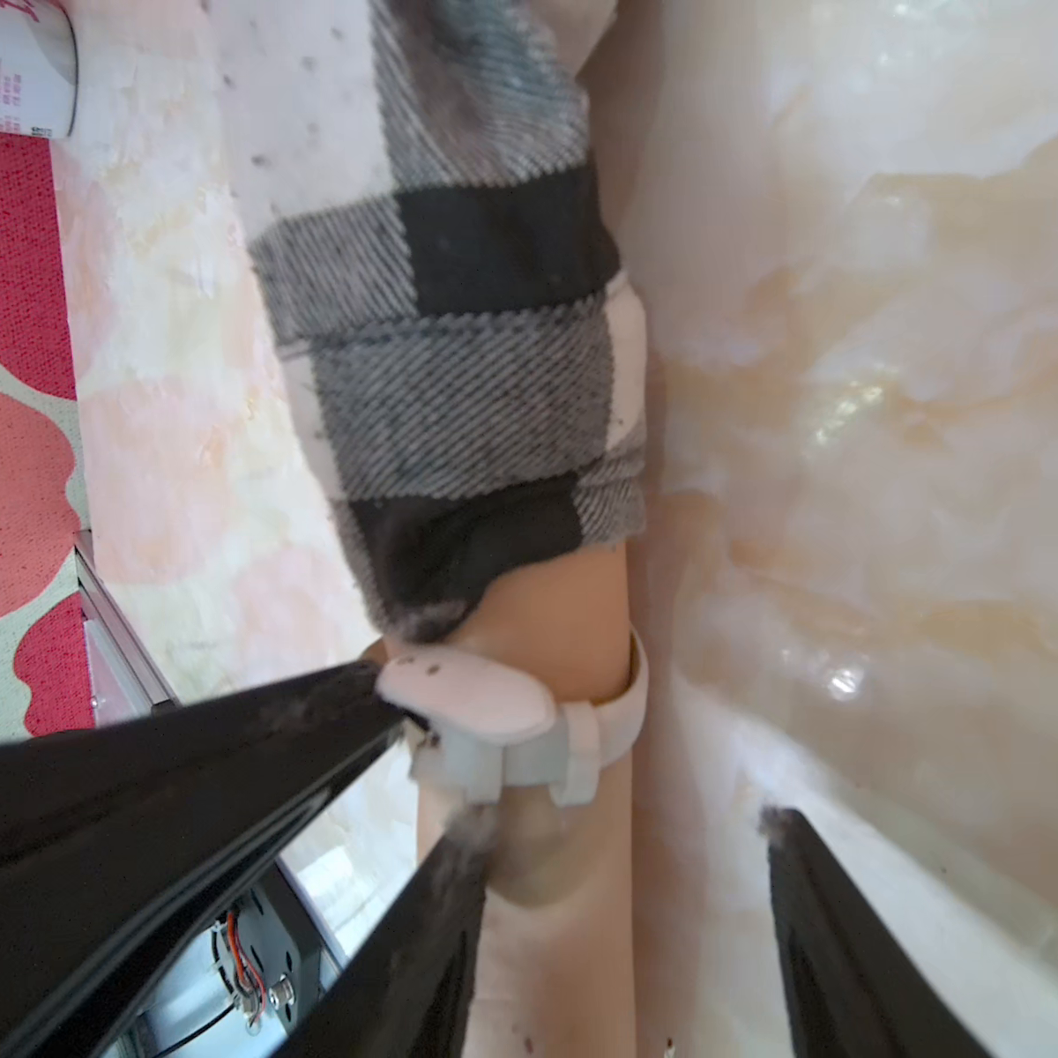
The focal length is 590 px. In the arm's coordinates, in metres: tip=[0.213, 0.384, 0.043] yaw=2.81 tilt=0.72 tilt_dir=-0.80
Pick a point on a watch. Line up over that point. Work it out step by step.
Watch: at (531, 742)
Where the gripper would land: (714, 771)
Gap right in the picture ≈ -0.006 m
Gap up in the picture ≈ 0.022 m
Picture right, in the arm's axes = (cos(yaw), sin(yaw)) = (cos(2.81), sin(2.81)) = (-0.946, 0.326)
Picture up, in the arm's axes = (-sin(yaw), cos(yaw)) = (-0.326, -0.946)
Move = gap right × picture right + gap up × picture up = -0.006 × (-0.946, 0.326) + 0.022 × (-0.326, -0.946) = (-0.001, -0.023) m
Target = tip + move = (0.213, 0.384) + (-0.001, -0.023) = (0.212, 0.361) m
Distance to move = √((-0.001)² + (-0.023)²) = 0.023 m
Lined up to begin with (within 0.02 m)? 0.023 ≥ 0.02, so no
